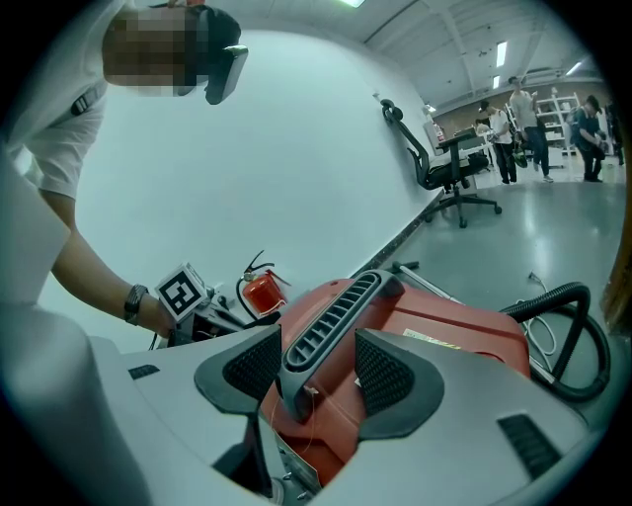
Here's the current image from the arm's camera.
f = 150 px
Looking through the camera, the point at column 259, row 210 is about 606 mm away.
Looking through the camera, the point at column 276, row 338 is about 85 mm away.
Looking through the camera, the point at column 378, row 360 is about 65 mm away.
